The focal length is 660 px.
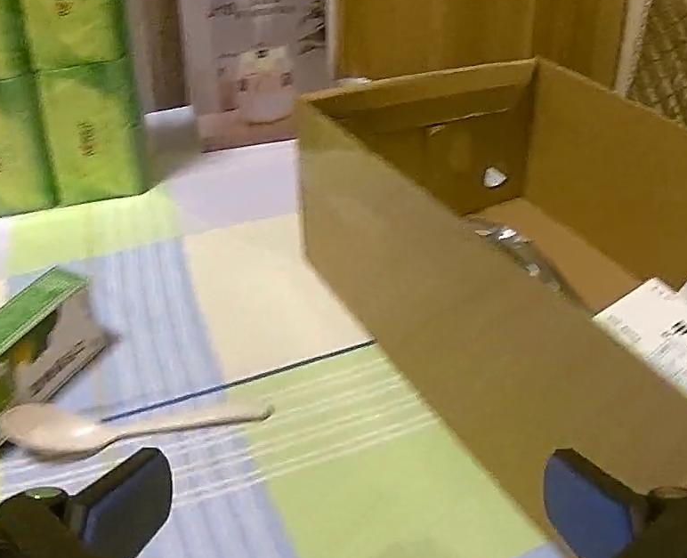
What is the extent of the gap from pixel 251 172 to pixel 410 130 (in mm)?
193

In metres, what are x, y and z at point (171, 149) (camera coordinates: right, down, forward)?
(-0.173, -0.130, 0.646)

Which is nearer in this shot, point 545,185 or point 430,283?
point 430,283

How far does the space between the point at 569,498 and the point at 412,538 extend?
0.194 metres

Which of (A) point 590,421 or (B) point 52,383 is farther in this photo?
(B) point 52,383

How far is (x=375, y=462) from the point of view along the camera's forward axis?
33.9 centimetres

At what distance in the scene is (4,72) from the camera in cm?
47.4

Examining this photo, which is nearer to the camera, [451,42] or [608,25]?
[451,42]

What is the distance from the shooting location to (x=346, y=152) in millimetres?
365

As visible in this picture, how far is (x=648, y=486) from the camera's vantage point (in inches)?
8.59

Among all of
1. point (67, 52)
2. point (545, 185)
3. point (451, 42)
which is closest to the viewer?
point (67, 52)

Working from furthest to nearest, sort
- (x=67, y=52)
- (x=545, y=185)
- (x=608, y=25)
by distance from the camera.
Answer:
(x=608, y=25) > (x=545, y=185) > (x=67, y=52)

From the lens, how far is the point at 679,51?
0.798 m

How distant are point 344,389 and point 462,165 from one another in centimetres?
21.4

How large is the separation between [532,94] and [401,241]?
24.1cm

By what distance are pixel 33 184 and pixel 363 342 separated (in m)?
0.334

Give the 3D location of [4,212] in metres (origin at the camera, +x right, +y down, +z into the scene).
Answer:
(-0.307, -0.062, 0.544)

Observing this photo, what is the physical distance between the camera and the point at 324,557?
0.292 meters

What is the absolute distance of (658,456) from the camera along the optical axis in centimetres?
21.1

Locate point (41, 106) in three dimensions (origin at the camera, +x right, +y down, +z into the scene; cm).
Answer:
(-25.3, -14.6, 50.4)

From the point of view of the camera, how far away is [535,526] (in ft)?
0.987

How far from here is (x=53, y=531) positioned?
0.266 feet

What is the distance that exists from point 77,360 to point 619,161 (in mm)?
394
